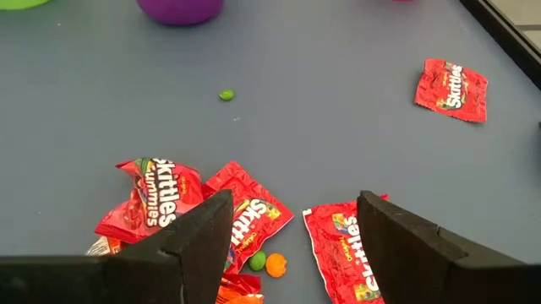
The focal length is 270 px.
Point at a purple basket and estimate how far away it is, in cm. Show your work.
Pixel: (172, 12)
Opposite edges: (144, 12), (219, 12)
Size in pixels = 219 - 144 = 75 px
Real size ~ 9.2 cm
Distance = focal length * real size / size in pixels = 270 * 9.2 / 75 = 33.1 cm
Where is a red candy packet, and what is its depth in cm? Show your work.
Pixel: (451, 88)
Opposite edges: (420, 80), (486, 100)
Size in pixels = sqrt((486 - 420)**2 + (100 - 80)**2) = 69 px
Real size ~ 7.3 cm
Distance = focal length * real size / size in pixels = 270 * 7.3 / 69 = 28.6 cm
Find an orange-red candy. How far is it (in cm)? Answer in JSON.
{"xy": [276, 261], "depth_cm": 20.2}
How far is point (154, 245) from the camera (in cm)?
6.1
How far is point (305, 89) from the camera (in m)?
0.31
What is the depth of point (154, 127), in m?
0.27
